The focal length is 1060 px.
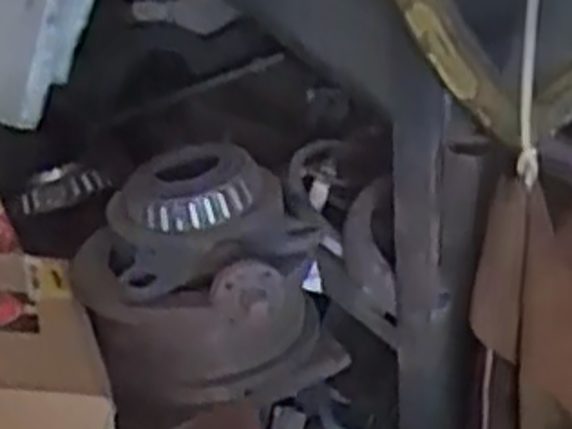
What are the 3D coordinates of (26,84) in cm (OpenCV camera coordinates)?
(-28.2, -14.2, 117.5)

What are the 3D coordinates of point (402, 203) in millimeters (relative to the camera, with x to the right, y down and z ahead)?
(100, -9, 908)

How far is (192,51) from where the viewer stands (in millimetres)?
1578

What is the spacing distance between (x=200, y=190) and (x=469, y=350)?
27.4 centimetres

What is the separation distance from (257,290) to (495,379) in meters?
0.208

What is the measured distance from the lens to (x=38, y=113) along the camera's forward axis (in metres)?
1.182

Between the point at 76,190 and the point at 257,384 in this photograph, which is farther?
the point at 76,190

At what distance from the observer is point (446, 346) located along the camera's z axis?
0.947 metres

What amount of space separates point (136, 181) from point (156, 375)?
0.174m

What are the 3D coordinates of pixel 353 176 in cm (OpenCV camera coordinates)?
(7.0, -3.9, 109.2)

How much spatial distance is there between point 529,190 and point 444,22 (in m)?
0.148

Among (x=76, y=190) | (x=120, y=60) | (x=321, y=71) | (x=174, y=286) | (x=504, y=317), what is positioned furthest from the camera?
(x=120, y=60)

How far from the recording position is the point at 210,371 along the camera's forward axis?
0.899 m

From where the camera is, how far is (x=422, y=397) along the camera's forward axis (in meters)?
1.003

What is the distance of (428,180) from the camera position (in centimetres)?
87.1

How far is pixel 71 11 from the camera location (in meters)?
1.166

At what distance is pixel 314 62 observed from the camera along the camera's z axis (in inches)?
51.69

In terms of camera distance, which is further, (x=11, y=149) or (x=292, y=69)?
(x=292, y=69)

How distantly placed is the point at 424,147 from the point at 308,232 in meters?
0.150

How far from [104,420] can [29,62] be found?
474 mm

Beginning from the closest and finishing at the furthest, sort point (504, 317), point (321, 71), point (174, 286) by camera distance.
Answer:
1. point (504, 317)
2. point (174, 286)
3. point (321, 71)

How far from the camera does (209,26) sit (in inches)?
60.12

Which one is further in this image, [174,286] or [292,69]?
[292,69]
